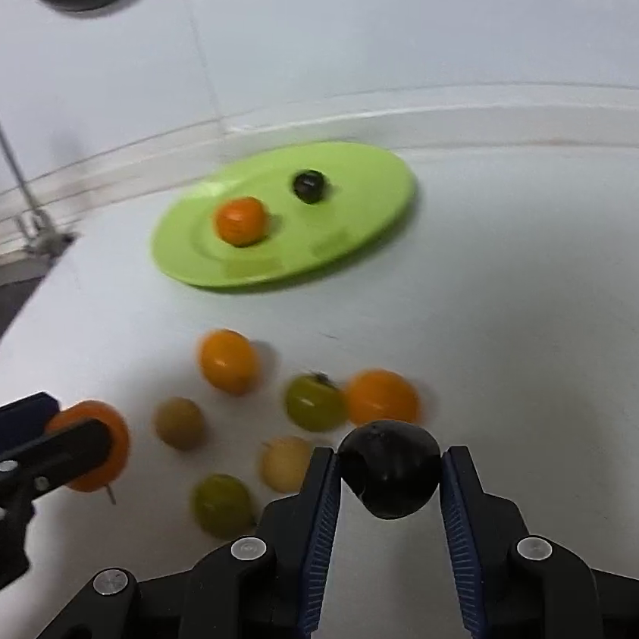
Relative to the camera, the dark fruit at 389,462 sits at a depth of 106 mm.
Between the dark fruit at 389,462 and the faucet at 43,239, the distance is 506 mm.
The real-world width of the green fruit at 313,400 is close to 28 mm.
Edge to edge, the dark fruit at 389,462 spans 23 mm.
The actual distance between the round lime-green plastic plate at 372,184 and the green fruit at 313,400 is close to 220 mm.
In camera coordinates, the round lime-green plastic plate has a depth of 366 mm.
